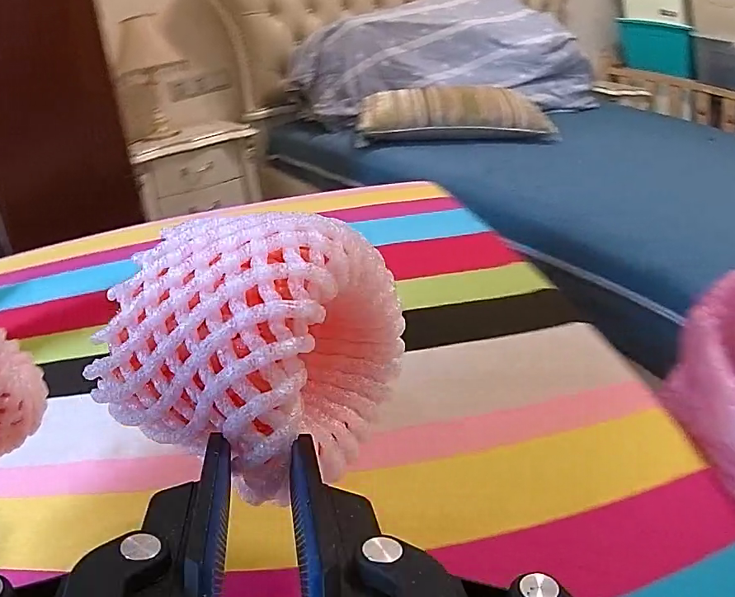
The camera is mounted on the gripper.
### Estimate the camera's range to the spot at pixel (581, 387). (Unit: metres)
0.247 metres

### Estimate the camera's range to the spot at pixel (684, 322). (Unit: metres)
0.611 metres

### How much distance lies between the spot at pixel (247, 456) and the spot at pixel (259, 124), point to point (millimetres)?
1974 millimetres

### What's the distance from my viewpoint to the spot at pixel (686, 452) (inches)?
7.8 inches

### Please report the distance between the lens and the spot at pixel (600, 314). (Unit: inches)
29.4 inches

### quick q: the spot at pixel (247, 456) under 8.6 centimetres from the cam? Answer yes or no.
no

